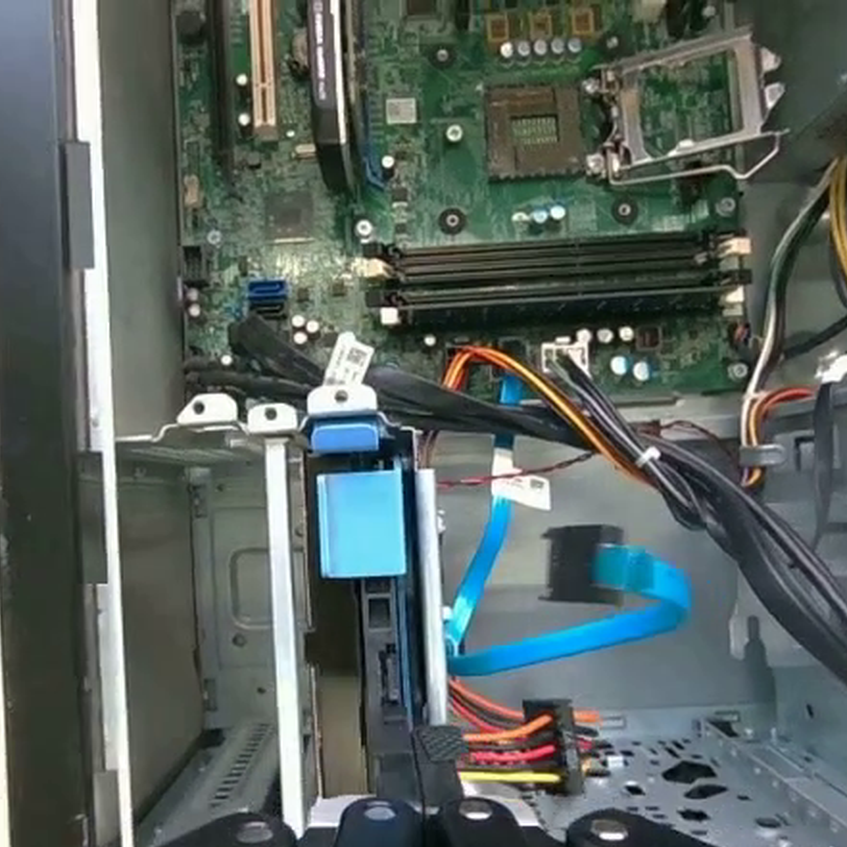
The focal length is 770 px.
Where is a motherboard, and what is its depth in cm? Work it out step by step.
Location: (404, 177)
Edges: (183, 199), (740, 199)
Span in pixels = 740 - 183 = 557 px
Real span: about 24.1 cm
Depth = focal length * real span / span in pixels = 770 * 24.1 / 557 = 33.3 cm
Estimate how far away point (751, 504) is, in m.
0.256
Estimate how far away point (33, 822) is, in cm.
17.4
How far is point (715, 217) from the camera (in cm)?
32.8
